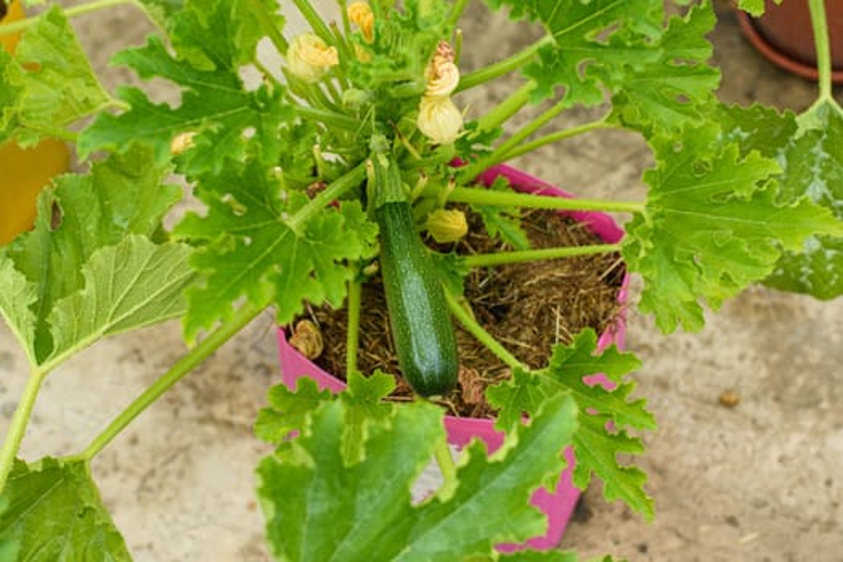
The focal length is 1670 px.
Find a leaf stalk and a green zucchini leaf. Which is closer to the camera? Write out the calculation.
Leaf stalk: at (172, 378), depth ≈ 133.2 cm
Green zucchini leaf: at (268, 248), depth ≈ 119.5 cm
Comparison: 119.5 < 133.2
Answer: green zucchini leaf
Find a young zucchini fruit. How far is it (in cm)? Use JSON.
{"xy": [415, 297], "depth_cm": 130.0}
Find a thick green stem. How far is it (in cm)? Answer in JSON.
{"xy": [538, 201], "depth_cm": 135.3}
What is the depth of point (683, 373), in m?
1.806
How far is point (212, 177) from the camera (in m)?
1.183
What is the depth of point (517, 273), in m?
1.514
